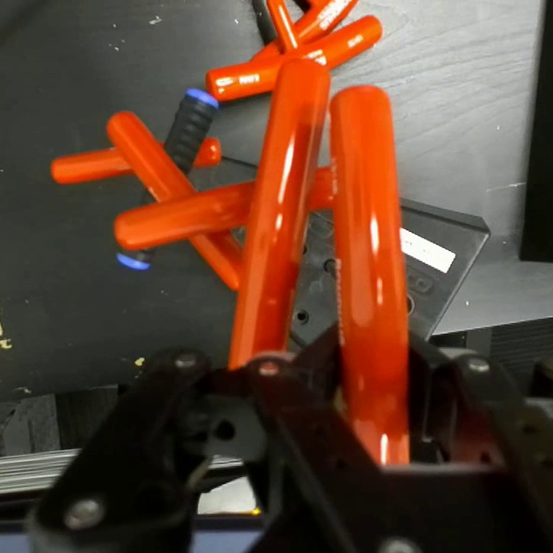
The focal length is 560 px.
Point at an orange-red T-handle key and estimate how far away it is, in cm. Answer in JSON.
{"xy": [372, 294], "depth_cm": 13.8}
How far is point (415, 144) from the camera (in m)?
0.43
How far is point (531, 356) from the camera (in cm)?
131.1
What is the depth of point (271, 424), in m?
0.10
